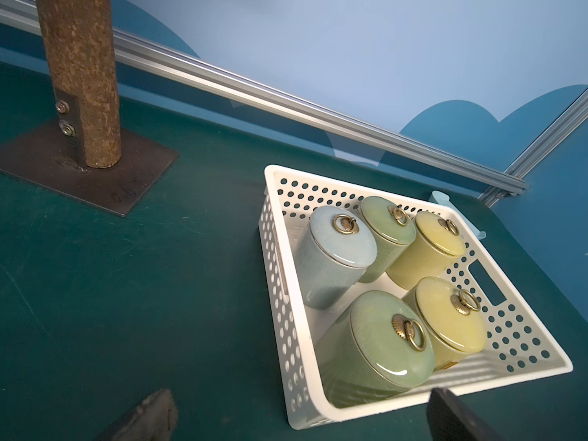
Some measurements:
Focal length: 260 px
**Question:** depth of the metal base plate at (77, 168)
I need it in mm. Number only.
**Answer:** 305

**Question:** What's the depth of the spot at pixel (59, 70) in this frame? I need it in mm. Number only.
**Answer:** 249

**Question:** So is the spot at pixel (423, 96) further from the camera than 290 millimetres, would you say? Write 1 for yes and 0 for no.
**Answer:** 1

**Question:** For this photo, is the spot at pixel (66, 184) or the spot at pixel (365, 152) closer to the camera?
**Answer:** spot at pixel (66, 184)

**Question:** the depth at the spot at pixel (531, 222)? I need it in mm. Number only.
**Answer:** 687

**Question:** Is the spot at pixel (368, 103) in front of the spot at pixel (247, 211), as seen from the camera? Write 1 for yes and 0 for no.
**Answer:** 0

